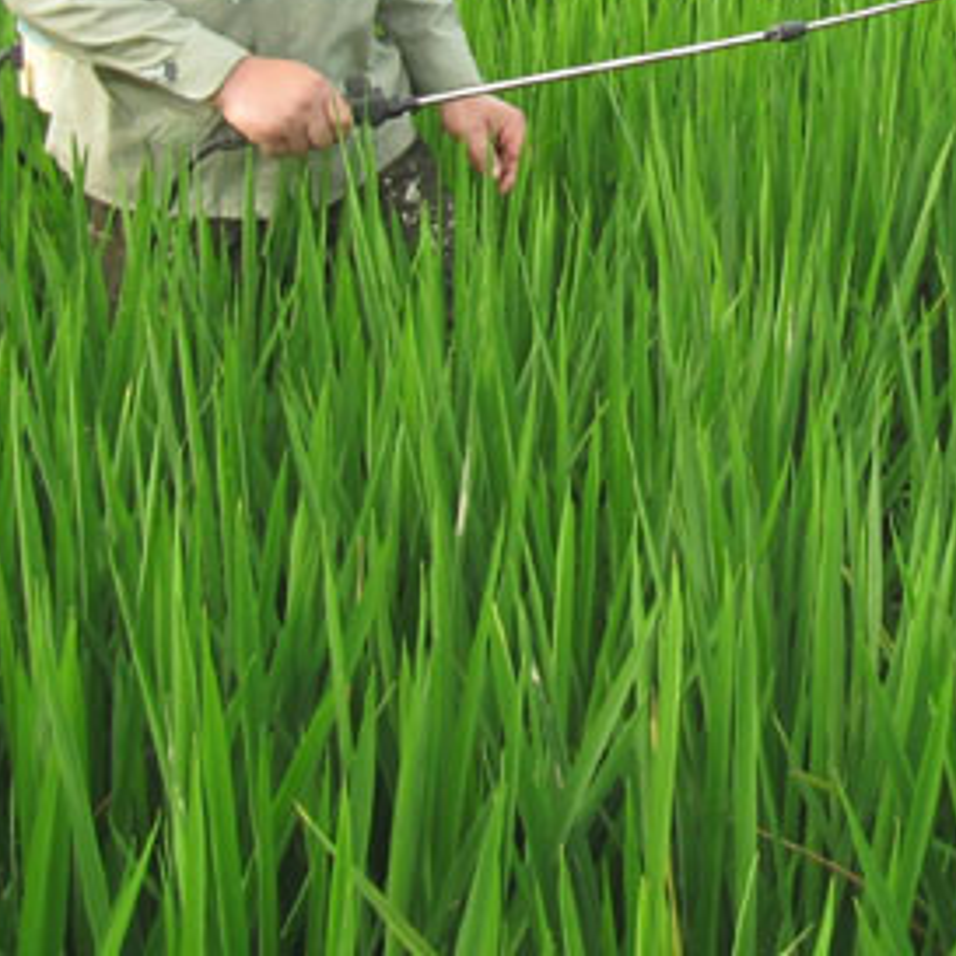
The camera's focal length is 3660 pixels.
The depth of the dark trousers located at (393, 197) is 388 cm.
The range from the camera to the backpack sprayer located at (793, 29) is 376 cm.
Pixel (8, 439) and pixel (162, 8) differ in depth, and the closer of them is pixel (8, 439).
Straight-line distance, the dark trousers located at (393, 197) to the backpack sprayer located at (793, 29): 47 cm.
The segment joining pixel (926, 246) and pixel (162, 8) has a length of 80 cm.
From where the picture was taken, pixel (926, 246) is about 374 cm away.
